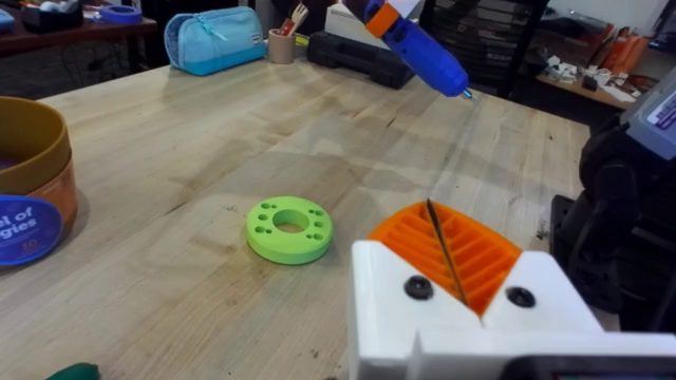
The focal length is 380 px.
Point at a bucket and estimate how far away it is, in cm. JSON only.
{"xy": [38, 196], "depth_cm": 31.0}
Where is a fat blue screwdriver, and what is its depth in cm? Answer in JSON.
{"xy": [428, 58], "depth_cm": 45.8}
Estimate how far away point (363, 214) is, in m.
0.46
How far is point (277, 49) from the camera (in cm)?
83.0
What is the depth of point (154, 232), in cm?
38.3
